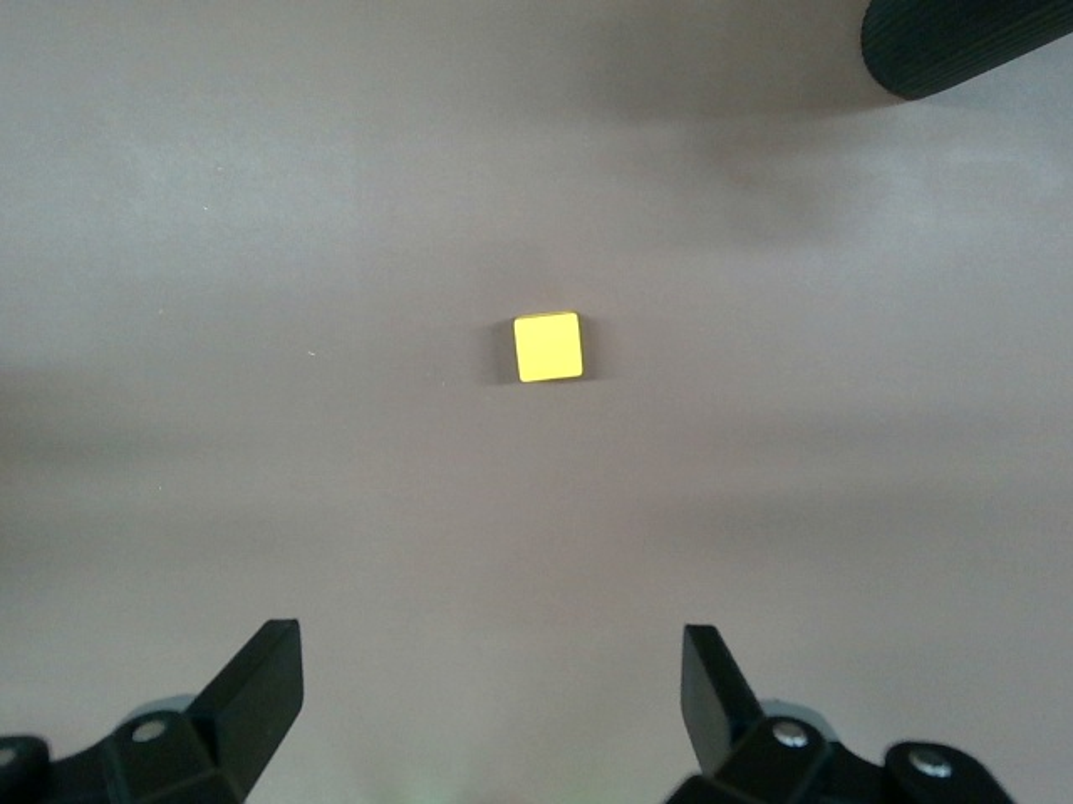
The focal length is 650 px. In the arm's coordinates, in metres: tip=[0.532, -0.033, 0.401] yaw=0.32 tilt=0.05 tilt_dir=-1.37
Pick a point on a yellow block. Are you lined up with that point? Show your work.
Yellow block: at (549, 335)
Going straight down, the gripper lands at: (526, 395)
Gap right in the image ~ 0.019 m
Gap up in the image ~ 0.054 m
Image right, in the arm's axes = (cos(yaw), sin(yaw)) = (cos(0.32), sin(0.32)) = (0.949, 0.315)
Image up, in the arm's axes = (-sin(yaw), cos(yaw)) = (-0.315, 0.949)
Move = gap right * image right + gap up * image up = 0.019 * (0.949, 0.315) + 0.054 * (-0.315, 0.949) = (0.001, 0.057) m
New position = tip + move = (0.532, -0.033) + (0.001, 0.057) = (0.533, 0.024) m
Length of the move = sqrt(0.001**2 + 0.057**2) = 0.057 m
Lined up (within 0.02 m)? 0.057 >= 0.02, so no
